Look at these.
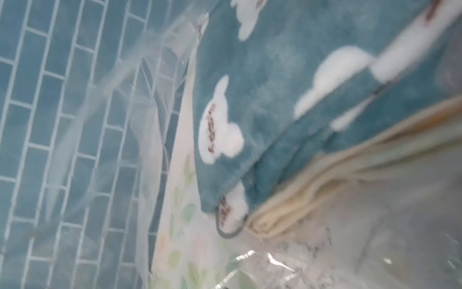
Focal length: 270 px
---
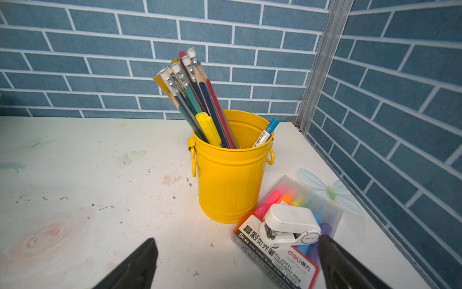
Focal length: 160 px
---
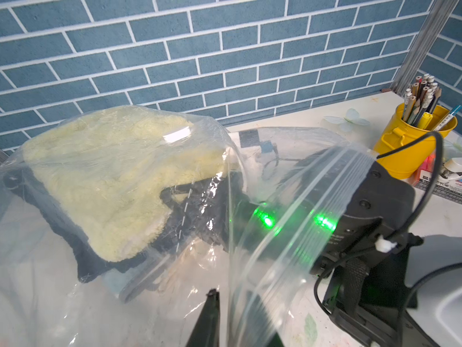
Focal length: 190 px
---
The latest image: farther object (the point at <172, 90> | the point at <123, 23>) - The point at <172, 90>.
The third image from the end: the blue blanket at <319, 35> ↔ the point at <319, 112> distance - 3.7 centimetres.
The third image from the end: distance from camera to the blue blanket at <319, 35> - 14.8 centimetres.
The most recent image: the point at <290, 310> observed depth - 27.5 centimetres.
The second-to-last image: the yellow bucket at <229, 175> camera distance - 17.1 centimetres.
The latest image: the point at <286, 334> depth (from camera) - 25.9 centimetres.
